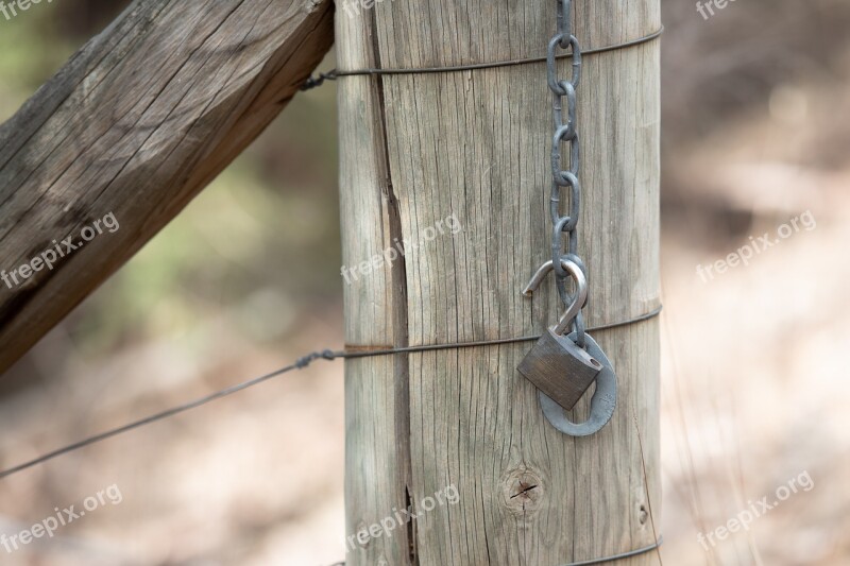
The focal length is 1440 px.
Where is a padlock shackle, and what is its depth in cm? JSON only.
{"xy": [576, 298], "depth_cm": 75.0}
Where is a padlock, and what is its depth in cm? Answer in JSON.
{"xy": [560, 349], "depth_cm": 75.1}
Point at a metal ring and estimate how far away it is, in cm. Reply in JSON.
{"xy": [597, 401], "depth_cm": 77.3}
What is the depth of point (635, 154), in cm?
79.1
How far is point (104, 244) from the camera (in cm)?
83.6
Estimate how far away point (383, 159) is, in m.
0.787
